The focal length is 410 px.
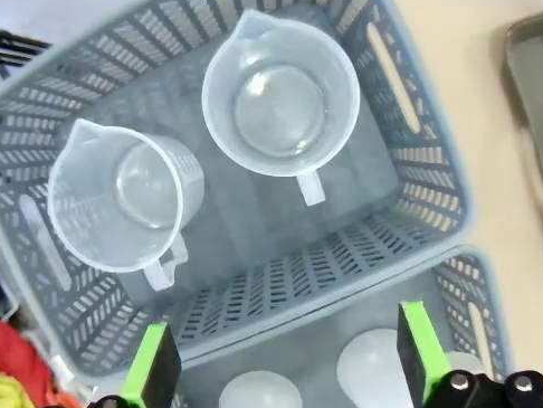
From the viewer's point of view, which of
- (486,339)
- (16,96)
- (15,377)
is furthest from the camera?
(15,377)

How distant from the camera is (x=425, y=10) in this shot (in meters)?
0.34

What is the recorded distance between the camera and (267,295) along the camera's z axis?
0.939ft

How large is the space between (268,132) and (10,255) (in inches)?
9.13

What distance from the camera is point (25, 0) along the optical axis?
1194mm

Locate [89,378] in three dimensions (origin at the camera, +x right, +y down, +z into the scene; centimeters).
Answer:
(-13.2, 12.9, 25.9)

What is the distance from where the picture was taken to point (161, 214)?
14.32 inches

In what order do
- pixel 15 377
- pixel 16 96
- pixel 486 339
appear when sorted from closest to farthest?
pixel 16 96
pixel 486 339
pixel 15 377

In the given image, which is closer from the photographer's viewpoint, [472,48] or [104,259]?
[104,259]

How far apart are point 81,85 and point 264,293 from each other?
0.725ft

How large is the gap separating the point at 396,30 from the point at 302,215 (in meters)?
0.18

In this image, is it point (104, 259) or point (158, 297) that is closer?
point (104, 259)

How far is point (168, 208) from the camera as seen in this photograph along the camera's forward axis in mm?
363

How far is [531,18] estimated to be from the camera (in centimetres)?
30.4

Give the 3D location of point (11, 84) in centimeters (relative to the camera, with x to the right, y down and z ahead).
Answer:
(-17.6, -8.3, 22.9)

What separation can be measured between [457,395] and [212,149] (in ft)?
0.99

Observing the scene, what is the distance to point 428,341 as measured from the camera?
4.31 inches

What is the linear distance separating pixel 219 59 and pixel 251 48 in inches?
1.00

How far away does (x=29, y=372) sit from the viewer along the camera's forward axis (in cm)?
112.6

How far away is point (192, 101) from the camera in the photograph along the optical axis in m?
0.35

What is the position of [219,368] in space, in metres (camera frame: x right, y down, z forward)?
(-0.051, 0.165, 0.384)

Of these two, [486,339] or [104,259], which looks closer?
[104,259]

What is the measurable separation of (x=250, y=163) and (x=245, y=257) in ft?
0.47
